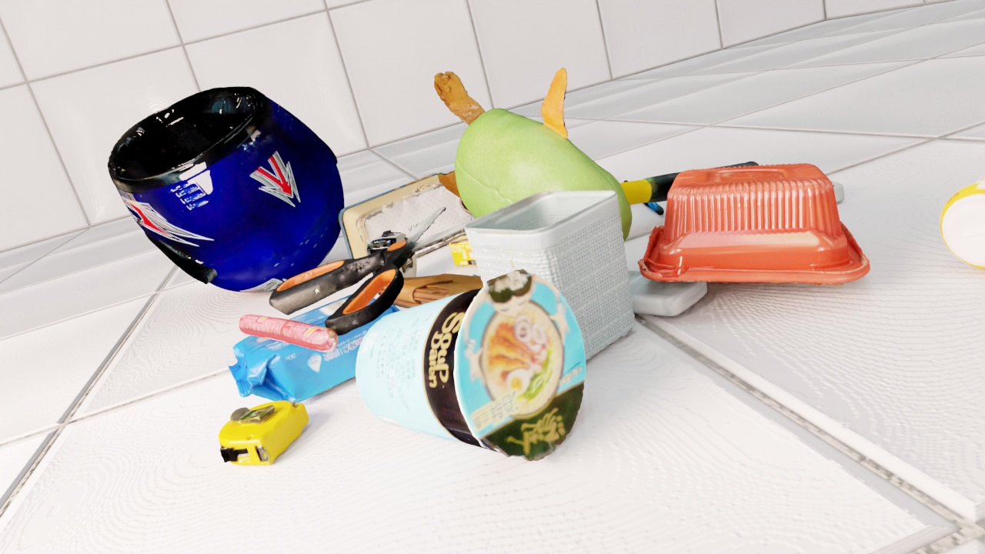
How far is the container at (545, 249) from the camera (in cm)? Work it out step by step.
Edge pixels: (471, 253), (626, 254)
Real span ≈ 11.7 cm
Span in pixels = sqrt((626 - 471)^2 + (254 - 253)^2) = 155 px
Focal length ≈ 710 px
Depth = focal length * real span / span in pixels = 710 * 11.7 / 155 = 53.6 cm
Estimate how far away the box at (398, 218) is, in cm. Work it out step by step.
Edge pixels: (346, 242), (460, 199)
Real span ≈ 16.1 cm
Span in pixels = sqrt((460 - 346)^2 + (242 - 199)^2) = 122 px
Depth = focal length * real span / span in pixels = 710 * 16.1 / 122 = 93.7 cm
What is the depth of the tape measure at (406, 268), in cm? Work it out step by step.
Edge pixels: (367, 242), (416, 273)
Real span ≈ 6.6 cm
Span in pixels = sqrt((416 - 367)^2 + (273 - 242)^2) = 58 px
Depth = focal length * real span / span in pixels = 710 * 6.6 / 58 = 80.8 cm
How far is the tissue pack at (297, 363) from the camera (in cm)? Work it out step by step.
Edge pixels: (234, 379), (376, 321)
Real span ≈ 13.2 cm
Span in pixels = sqrt((376 - 234)^2 + (379 - 321)^2) = 153 px
Depth = focal length * real span / span in pixels = 710 * 13.2 / 153 = 61.3 cm
